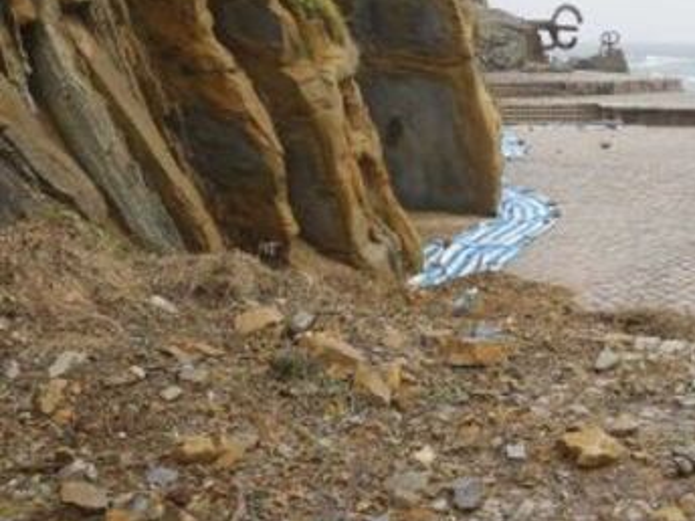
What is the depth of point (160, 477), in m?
4.414
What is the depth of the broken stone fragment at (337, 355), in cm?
544.1
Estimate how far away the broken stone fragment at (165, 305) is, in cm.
571.7
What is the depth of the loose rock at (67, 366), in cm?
494.5
